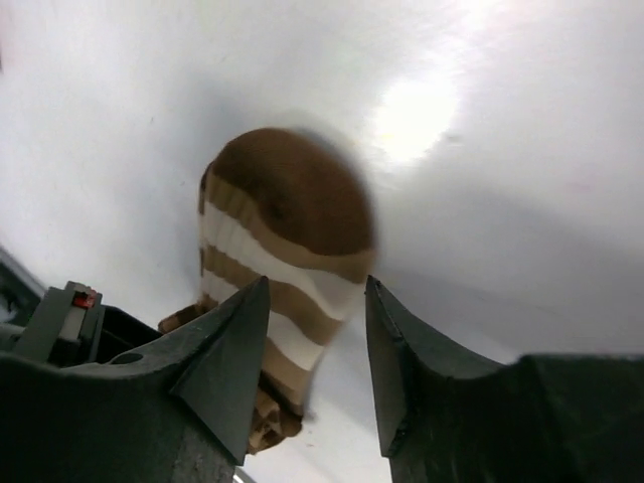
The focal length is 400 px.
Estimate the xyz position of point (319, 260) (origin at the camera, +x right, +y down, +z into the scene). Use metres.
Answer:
(-0.004, 0.008, 0.159)

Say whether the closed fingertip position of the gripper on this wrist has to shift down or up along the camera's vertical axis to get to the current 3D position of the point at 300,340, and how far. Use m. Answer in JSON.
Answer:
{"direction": "down", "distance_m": 0.031}

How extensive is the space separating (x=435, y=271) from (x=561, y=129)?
0.201 feet

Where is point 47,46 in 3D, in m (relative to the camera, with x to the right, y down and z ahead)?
(-0.157, -0.108, 0.218)

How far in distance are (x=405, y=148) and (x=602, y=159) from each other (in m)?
0.06

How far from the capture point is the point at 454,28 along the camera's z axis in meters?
0.11

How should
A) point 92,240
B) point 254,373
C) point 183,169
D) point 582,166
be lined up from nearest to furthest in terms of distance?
point 582,166 → point 254,373 → point 183,169 → point 92,240

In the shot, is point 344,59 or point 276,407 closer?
point 344,59

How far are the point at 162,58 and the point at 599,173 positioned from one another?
0.17 meters

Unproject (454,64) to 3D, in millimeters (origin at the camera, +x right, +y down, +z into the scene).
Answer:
(35, -49, 111)

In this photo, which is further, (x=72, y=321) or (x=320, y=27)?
(x=72, y=321)

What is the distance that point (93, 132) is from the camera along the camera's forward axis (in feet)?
0.76

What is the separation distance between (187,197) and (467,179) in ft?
0.47

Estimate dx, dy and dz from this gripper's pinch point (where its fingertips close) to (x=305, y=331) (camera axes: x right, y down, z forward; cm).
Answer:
(-0.6, 2.5, 3.8)

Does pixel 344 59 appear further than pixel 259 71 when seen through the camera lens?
No

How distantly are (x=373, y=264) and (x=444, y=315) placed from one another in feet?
0.11

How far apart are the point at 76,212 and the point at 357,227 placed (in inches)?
9.55

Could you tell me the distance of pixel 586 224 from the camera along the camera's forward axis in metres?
0.11

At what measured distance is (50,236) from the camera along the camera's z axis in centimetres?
33.9

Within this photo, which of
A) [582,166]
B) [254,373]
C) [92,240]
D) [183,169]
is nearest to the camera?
[582,166]

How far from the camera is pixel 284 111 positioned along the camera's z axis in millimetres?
149

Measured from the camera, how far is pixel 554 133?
0.10 meters

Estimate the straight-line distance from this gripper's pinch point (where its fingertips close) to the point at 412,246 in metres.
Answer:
0.04

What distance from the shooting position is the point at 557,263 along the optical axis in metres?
0.12

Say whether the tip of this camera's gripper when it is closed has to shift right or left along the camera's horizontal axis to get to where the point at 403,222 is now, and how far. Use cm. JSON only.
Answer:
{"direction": "right", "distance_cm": 3.1}

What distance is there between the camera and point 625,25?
0.290ft

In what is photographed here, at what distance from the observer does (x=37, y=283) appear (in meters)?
0.42
